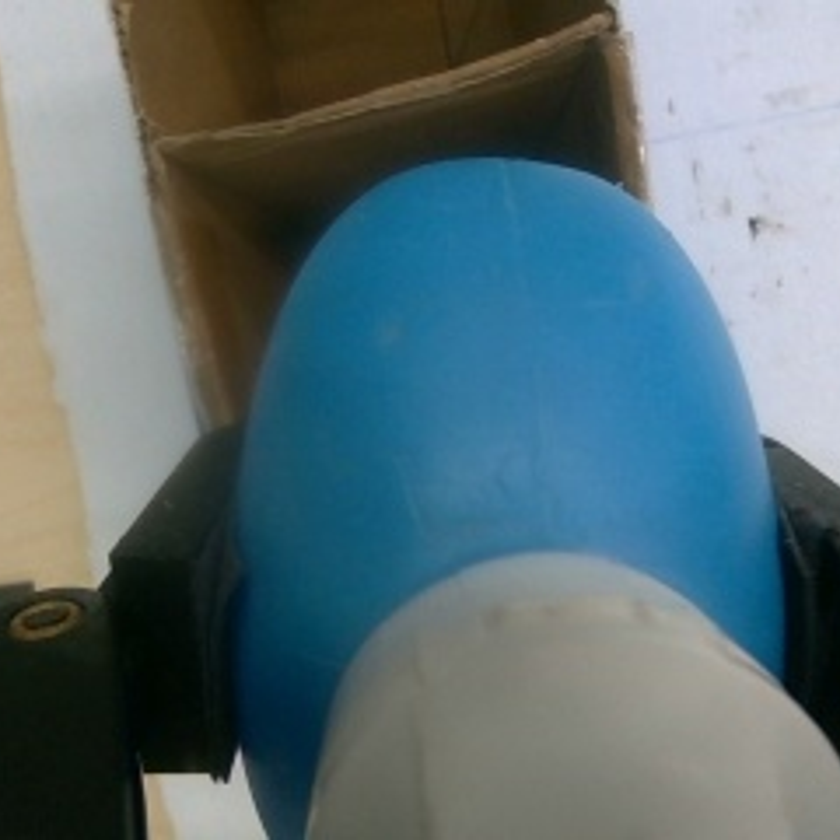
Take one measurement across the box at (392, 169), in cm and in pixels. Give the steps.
True size ~ 9.9 cm
Edges: (155, 215), (636, 123)
Size in pixels = sqrt((636 - 155)**2 + (215 - 123)**2) = 490 px
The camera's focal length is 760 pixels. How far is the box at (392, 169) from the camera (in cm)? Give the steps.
Distance from the camera = focal length * true size / size in pixels = 760 * 9.9 / 490 = 15.4 cm
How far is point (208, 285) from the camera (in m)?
0.172
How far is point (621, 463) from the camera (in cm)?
7.4
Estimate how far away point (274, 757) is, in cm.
7.7
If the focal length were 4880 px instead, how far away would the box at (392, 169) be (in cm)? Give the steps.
Distance from the camera = focal length * true size / size in pixels = 4880 * 9.9 / 490 = 98.6 cm
